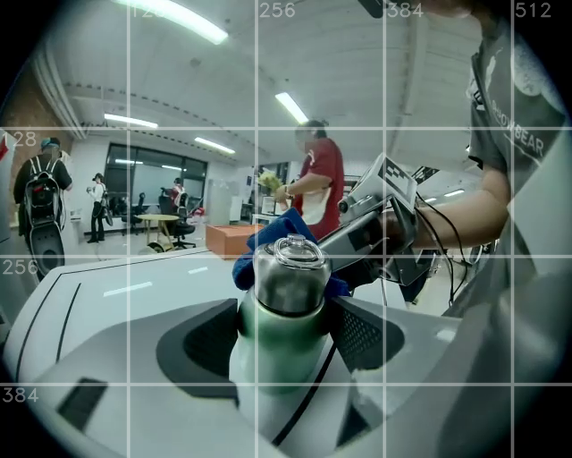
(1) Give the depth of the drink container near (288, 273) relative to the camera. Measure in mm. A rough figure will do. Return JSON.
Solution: {"answer_mm": 64}
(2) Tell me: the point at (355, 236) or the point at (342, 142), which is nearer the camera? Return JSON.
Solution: {"answer": "point at (355, 236)"}
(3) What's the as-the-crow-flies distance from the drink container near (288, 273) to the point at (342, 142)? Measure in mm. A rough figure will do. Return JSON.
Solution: {"answer_mm": 3967}
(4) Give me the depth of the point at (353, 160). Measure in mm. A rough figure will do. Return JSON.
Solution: {"answer_mm": 3650}
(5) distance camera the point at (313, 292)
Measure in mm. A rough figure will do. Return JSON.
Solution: {"answer_mm": 68}
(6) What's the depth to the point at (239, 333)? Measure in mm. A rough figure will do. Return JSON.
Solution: {"answer_mm": 79}
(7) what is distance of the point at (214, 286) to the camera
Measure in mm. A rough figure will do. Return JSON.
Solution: {"answer_mm": 242}
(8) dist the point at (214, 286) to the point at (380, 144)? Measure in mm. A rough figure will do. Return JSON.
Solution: {"answer_mm": 4034}
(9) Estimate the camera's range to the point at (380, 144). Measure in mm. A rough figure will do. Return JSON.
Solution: {"answer_mm": 2563}
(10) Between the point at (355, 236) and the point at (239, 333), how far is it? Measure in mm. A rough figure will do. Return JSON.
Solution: {"answer_mm": 125}
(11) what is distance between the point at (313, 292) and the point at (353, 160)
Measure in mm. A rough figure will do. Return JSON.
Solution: {"answer_mm": 4696}
